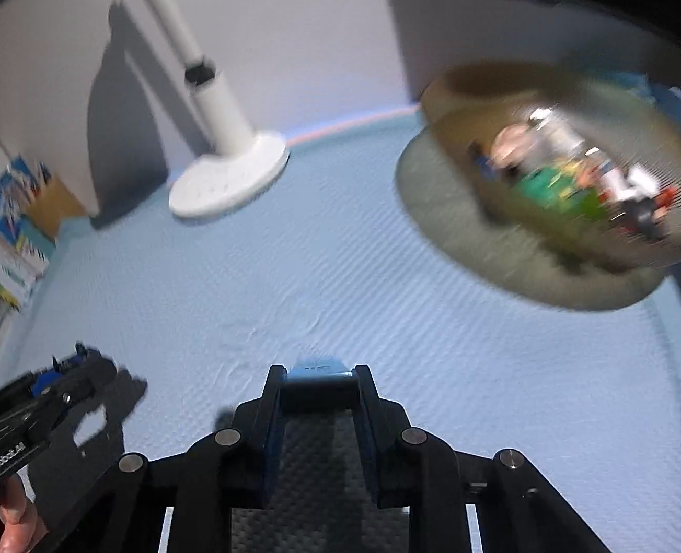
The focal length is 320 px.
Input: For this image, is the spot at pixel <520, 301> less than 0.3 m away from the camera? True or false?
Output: True
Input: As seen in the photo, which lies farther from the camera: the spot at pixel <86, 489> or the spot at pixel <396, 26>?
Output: spot at pixel <396, 26>
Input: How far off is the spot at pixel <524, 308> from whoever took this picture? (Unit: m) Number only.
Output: 0.172
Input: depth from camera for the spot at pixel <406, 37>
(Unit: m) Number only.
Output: 0.313
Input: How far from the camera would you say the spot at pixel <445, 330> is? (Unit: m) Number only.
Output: 0.179
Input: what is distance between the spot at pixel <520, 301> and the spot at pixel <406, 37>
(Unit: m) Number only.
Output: 0.339
